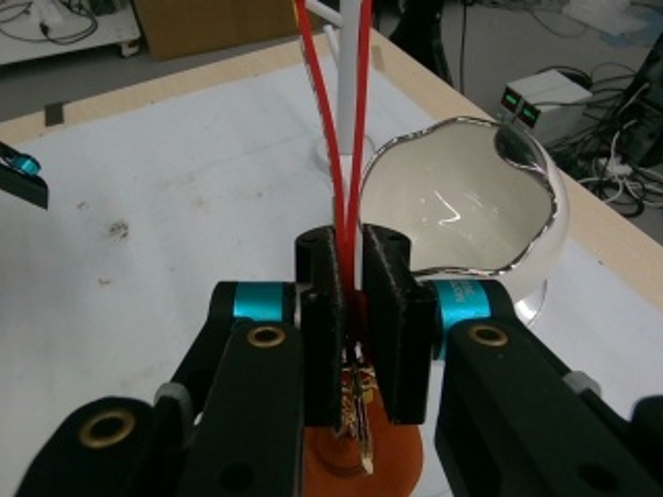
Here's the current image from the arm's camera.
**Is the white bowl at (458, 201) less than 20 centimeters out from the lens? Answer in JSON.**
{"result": false}

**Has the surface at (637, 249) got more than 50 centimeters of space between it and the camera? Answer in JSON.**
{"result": false}

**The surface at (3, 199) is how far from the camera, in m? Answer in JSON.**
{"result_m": 0.400}

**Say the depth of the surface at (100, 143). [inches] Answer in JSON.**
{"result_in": 17.9}

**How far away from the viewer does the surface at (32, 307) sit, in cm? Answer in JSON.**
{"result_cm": 32.8}

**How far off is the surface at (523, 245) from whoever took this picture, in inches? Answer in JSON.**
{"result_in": 11.6}

